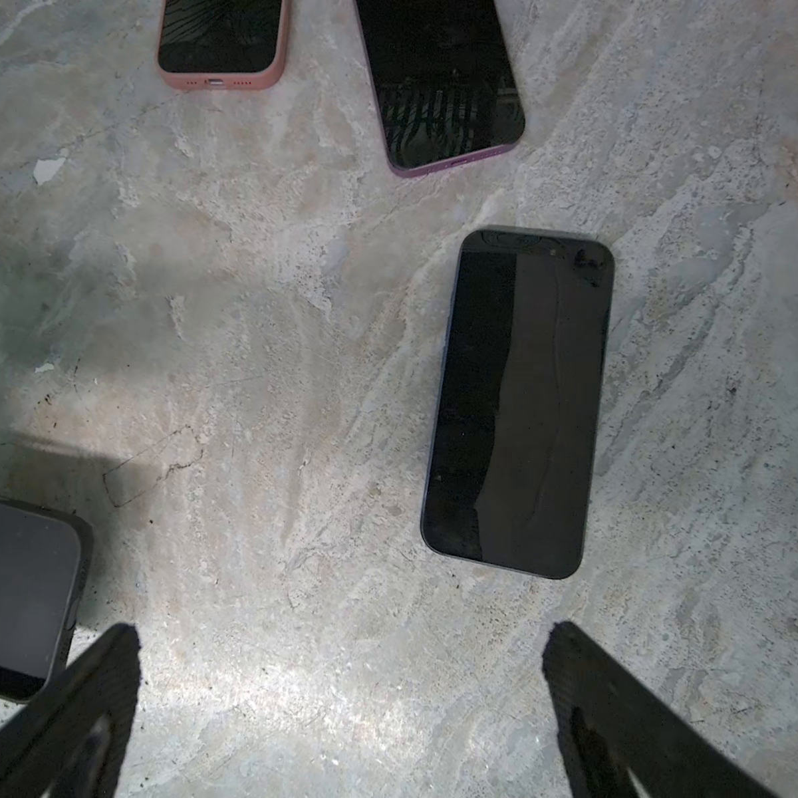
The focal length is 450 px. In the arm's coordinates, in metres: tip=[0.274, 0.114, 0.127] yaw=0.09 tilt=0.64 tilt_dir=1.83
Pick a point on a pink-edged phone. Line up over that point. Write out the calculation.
Pink-edged phone: at (221, 42)
Where the gripper would land: (364, 550)
Offset right in the image ≈ -0.077 m
Offset up in the image ≈ 0.257 m
Image right, in the arm's axes = (cos(yaw), sin(yaw)) = (cos(0.09), sin(0.09)) = (0.996, 0.090)
Image up, in the arm's axes = (-sin(yaw), cos(yaw)) = (-0.090, 0.996)
Move = offset right * image right + offset up * image up = -0.077 * (0.996, 0.090) + 0.257 * (-0.090, 0.996) = (-0.100, 0.249) m
Goal = tip + move = (0.274, 0.114) + (-0.100, 0.249) = (0.174, 0.363) m
Distance to move = sqrt((-0.100)^2 + 0.249^2) = 0.268 m
Lined up to begin with (within 0.02 m)? 0.268 >= 0.02, so no
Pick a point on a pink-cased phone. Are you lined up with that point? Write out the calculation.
Pink-cased phone: at (265, 78)
Where the gripper would land: (364, 550)
Offset right in the image ≈ -0.053 m
Offset up in the image ≈ 0.237 m
Image right, in the arm's axes = (cos(yaw), sin(yaw)) = (cos(0.09), sin(0.09)) = (0.996, 0.090)
Image up, in the arm's axes = (-sin(yaw), cos(yaw)) = (-0.090, 0.996)
Move = offset right * image right + offset up * image up = -0.053 * (0.996, 0.090) + 0.237 * (-0.090, 0.996) = (-0.074, 0.231) m
Goal = tip + move = (0.274, 0.114) + (-0.074, 0.231) = (0.200, 0.345) m
Distance to move = sqrt((-0.074)^2 + 0.231^2) = 0.243 m
Lined up (within 0.02 m)? 0.243 >= 0.02, so no
